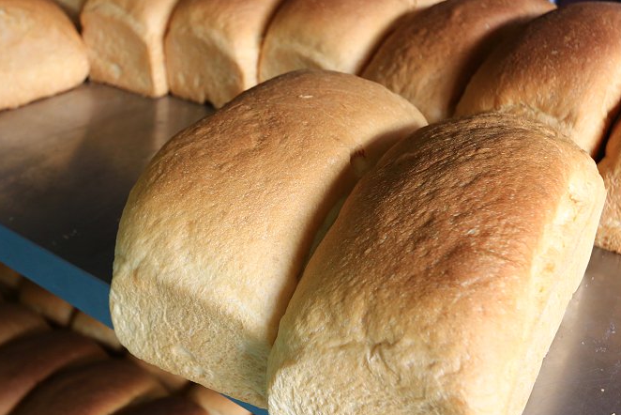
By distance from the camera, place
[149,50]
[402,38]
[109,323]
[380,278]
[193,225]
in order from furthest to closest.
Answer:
1. [149,50]
2. [402,38]
3. [109,323]
4. [193,225]
5. [380,278]

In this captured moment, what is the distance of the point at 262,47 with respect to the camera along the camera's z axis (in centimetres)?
112

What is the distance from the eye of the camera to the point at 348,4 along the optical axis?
1063mm

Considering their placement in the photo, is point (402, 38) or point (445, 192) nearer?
point (445, 192)

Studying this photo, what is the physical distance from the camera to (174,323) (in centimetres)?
70

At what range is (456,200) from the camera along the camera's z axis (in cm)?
59

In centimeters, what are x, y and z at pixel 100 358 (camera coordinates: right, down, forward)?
(-39, 28, 131)

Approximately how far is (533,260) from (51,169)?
28.5 inches

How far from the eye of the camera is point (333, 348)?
56 centimetres

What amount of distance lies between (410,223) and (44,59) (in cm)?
90

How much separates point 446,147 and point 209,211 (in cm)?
22

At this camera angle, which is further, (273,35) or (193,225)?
(273,35)

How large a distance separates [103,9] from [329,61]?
1.50ft

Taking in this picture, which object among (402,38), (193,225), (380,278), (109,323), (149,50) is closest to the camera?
(380,278)

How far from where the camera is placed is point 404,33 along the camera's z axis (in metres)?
1.01

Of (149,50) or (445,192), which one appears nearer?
(445,192)

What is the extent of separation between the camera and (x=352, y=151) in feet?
2.41

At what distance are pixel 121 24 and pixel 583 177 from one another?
0.85 metres

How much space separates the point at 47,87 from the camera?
1260 millimetres

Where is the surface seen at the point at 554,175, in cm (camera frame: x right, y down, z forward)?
(20, -3, 62)

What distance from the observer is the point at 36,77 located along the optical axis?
4.06 ft

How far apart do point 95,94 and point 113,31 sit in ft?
0.38

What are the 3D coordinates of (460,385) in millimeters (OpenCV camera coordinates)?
(104, 125, 511)
